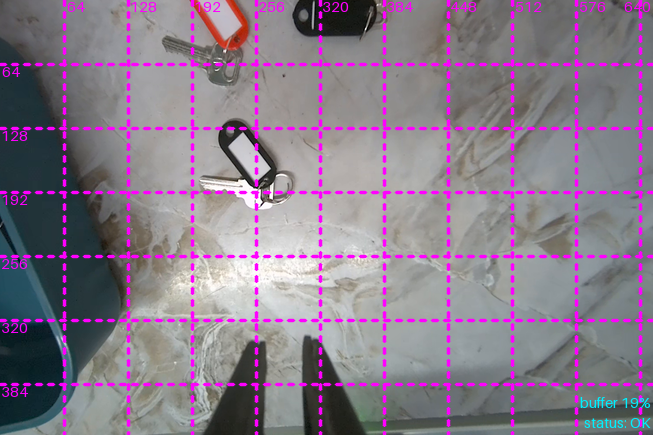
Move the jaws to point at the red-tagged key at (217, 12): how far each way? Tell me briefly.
Move 4.4 centimeters left and 9.9 centimeters up.

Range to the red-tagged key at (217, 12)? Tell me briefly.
The red-tagged key at (217, 12) sits about 18.0 centimeters away.

